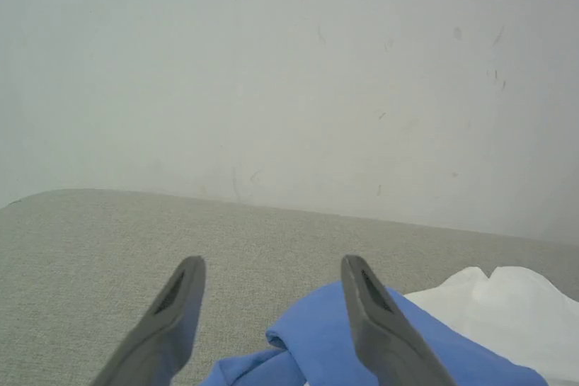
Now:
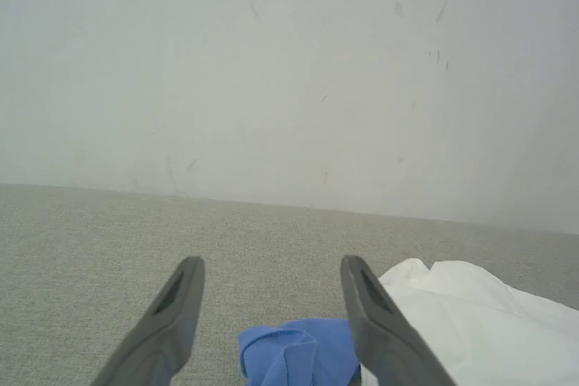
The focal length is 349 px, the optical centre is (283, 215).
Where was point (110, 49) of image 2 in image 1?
[189, 71]
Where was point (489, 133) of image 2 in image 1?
[545, 150]
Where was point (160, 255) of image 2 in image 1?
[242, 254]
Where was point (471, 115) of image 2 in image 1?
[526, 132]
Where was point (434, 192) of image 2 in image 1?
[487, 207]
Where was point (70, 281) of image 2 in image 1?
[171, 272]
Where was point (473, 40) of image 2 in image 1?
[530, 60]
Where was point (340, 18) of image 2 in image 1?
[400, 41]
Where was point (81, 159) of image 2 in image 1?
[156, 168]
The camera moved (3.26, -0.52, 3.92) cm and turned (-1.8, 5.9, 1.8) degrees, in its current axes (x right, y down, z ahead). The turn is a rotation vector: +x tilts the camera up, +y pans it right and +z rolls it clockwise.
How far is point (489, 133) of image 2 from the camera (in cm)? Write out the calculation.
In image 1: (545, 150)
Lens distortion: too large to triangulate
Estimated depth ≈ 58.2 cm
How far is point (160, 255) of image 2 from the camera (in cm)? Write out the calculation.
In image 1: (242, 254)
Lens distortion: small
Without the rotation = (242, 254) rotated by (1.8, -5.9, -1.8) degrees = (206, 245)
Shift in x = 206 - 160 = 46 px
Pixels from centre = 206 - 283 = -77 px
Depth = (focal length × move right - pixels from centre × move ahead) / shift = (349 × 3.26 - (-77) × 3.92) / 46 = (1137.74 - (-301.84)) / 46 = 1439.58 / 46 = 31.3 cm
